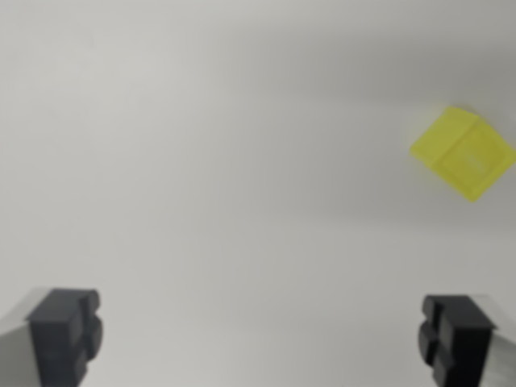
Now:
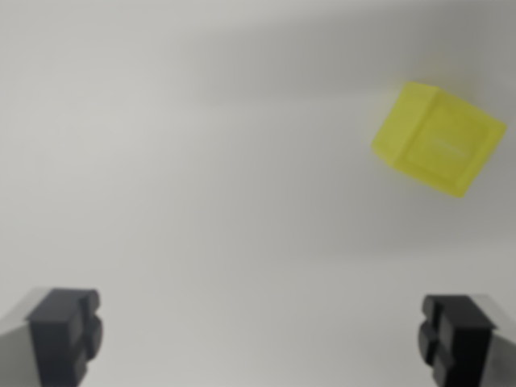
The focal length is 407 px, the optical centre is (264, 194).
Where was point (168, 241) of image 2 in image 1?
[228, 192]
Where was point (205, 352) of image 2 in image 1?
[232, 291]
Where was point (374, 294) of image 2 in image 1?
[380, 269]
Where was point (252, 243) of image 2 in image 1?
[296, 208]
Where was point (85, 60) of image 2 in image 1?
[204, 31]
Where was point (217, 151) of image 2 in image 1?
[288, 128]
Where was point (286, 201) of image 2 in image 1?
[332, 180]
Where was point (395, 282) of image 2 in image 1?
[399, 263]
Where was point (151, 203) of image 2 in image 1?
[223, 158]
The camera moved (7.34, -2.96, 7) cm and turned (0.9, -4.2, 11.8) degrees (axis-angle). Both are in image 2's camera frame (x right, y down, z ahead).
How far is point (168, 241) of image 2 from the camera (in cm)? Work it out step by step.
In image 1: (228, 192)
Lens distortion: small
With the camera's turn undone = (228, 192) rotated by (-0.9, 4.2, -11.8) degrees = (259, 203)
Shift in x = 259 − 168 = 91 px
Pixels from centre = 259 − 264 = -5 px
Depth = (focal length × move right − pixels from centre × move ahead) / shift = (407 × 7.34 − (-5) × 7) / 91 = (2987.38 − (-35)) / 91 = 3022.38 / 91 = 33.2 cm
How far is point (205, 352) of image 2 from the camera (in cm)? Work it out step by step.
In image 1: (232, 291)
Lens distortion: small
With the camera's turn undone = (232, 291) rotated by (-0.9, 4.2, -11.8) degrees = (283, 299)
Shift in x = 283 − 205 = 78 px
Pixels from centre = 283 − 264 = 19 px
Depth = (focal length × move right − pixels from centre × move ahead) / shift = (407 × 7.34 − 19 × 7) / 78 = (2987.38 − 133) / 78 = 2854.38 / 78 = 36.6 cm
